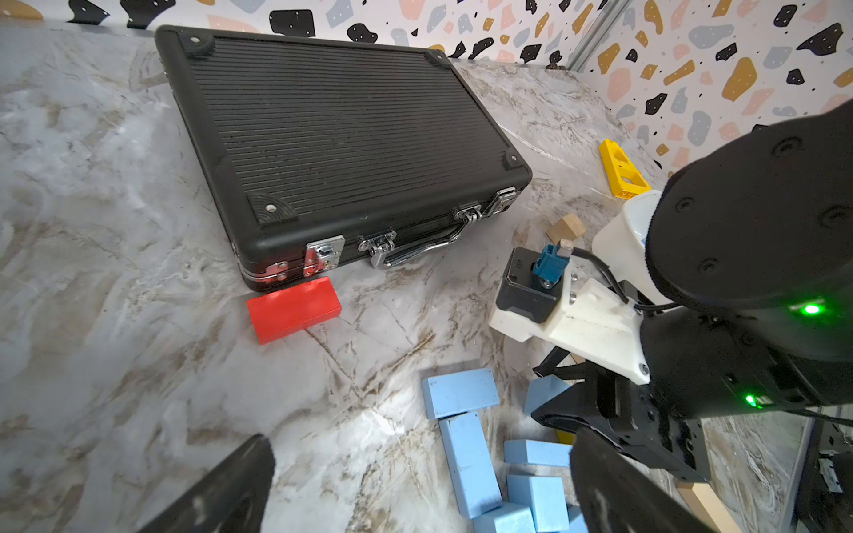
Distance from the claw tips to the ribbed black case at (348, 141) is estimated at 23 centimeters.
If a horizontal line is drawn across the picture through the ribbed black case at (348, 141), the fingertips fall below it.
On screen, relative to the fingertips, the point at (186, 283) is higher.
